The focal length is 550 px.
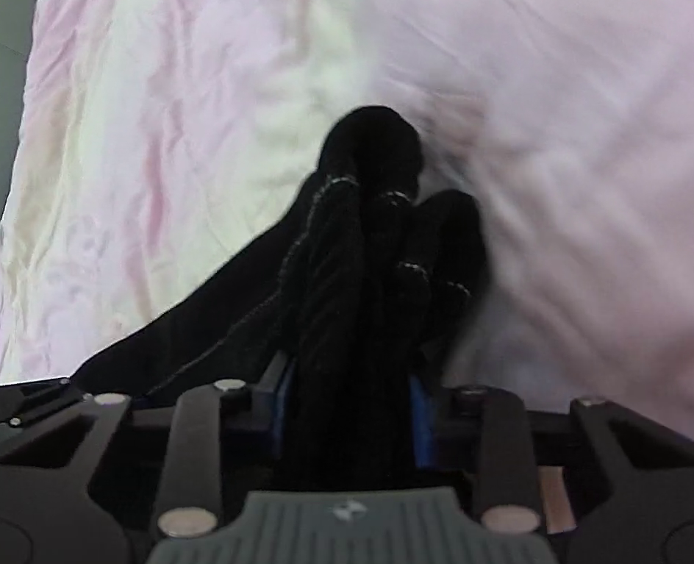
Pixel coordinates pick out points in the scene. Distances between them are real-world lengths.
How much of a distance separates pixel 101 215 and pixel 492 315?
1.716 ft

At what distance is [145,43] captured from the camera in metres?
0.501

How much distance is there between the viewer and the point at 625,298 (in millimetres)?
116

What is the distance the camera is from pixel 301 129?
305mm

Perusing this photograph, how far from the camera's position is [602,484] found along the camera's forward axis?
6.7cm

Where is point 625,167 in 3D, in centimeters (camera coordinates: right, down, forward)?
(6.3, -2.5, 11.3)

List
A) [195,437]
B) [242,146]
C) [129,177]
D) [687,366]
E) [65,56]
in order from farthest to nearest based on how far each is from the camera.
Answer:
[65,56] → [129,177] → [242,146] → [687,366] → [195,437]

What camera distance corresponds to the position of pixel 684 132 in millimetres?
100

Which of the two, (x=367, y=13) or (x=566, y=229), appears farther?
(x=367, y=13)

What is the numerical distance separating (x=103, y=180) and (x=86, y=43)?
280mm

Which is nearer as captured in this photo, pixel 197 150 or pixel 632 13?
pixel 632 13

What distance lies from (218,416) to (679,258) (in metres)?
0.097

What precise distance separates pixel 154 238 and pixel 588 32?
1.290 feet

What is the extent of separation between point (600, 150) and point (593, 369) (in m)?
0.053

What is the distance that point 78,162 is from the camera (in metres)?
0.673

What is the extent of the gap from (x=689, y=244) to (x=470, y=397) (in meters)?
0.057

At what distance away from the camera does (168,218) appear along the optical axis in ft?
1.410

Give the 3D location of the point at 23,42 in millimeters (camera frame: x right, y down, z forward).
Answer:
(-752, -536, 1032)

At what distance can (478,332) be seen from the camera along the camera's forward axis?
146 millimetres

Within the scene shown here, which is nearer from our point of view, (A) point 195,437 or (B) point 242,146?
(A) point 195,437

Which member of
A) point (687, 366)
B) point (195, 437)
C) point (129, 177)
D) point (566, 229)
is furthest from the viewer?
point (129, 177)

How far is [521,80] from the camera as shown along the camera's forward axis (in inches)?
5.40

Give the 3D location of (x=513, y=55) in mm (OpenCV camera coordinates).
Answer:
(46, -62, 138)
